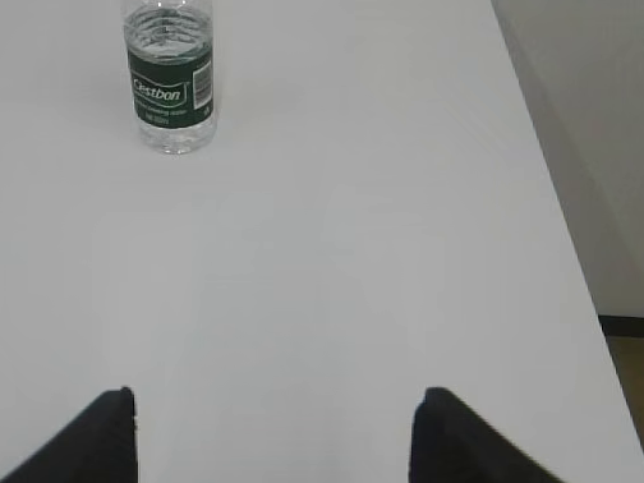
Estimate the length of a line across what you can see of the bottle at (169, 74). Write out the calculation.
Physical size ≈ 5.3 cm
Opposite edges: (130, 76), (212, 73)
Apparent size = √((212 - 130)² + (76 - 73)²) = 82 px
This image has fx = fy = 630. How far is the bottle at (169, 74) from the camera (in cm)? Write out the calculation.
Depth = focal length · physical size / apparent size = 630 · 5.3 / 82 = 40.7 cm
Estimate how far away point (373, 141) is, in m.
0.483
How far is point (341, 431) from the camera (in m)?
0.340
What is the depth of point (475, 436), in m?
0.098
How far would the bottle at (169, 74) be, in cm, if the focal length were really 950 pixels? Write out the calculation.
Depth = focal length · physical size / apparent size = 950 · 5.3 / 82 = 61.4 cm
